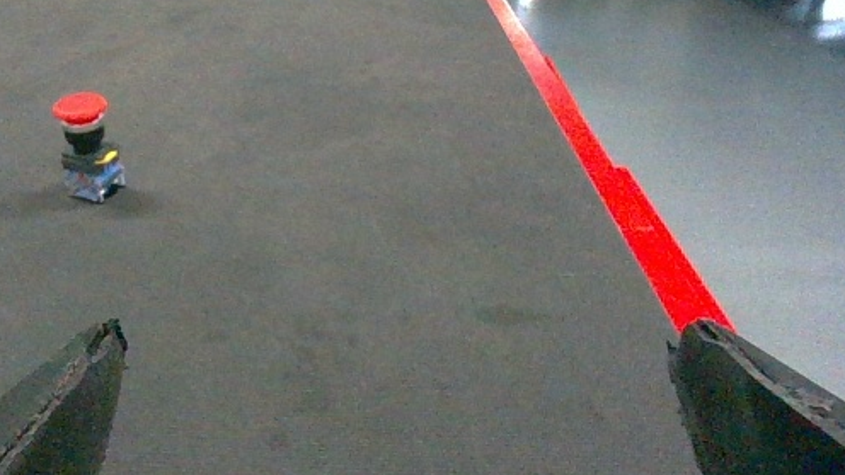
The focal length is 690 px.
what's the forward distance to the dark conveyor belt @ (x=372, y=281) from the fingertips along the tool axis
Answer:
284 mm
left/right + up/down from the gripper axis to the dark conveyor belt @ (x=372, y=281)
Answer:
13 mm right; 210 mm down
